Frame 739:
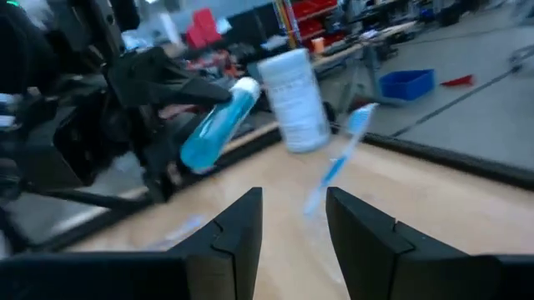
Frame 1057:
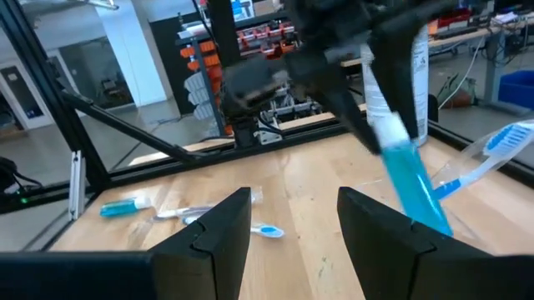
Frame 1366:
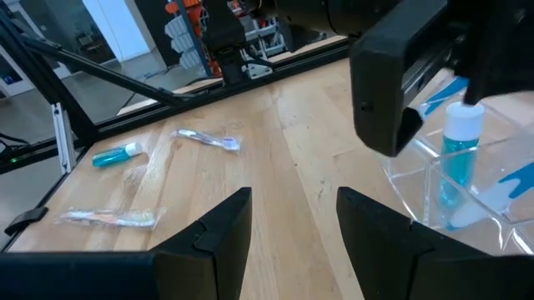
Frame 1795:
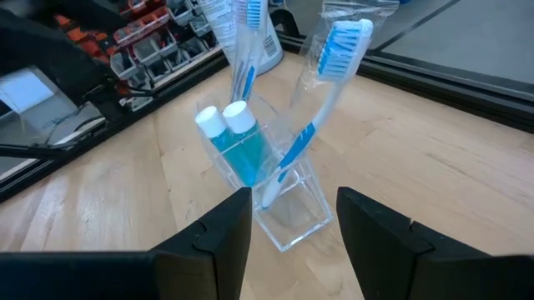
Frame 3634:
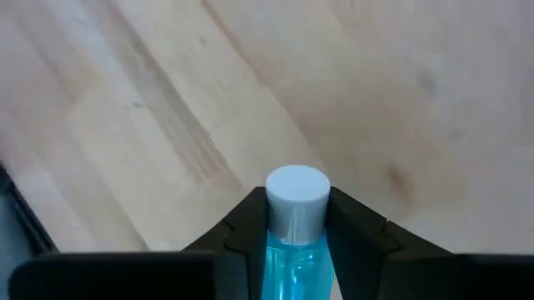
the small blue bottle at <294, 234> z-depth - 0.091 m
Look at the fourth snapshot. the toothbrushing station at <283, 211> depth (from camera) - 0.256 m
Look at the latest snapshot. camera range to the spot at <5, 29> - 0.195 m
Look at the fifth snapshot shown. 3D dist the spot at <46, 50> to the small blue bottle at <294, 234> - 0.215 m
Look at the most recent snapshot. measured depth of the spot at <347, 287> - 0.078 m
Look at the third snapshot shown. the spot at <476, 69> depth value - 0.109 m
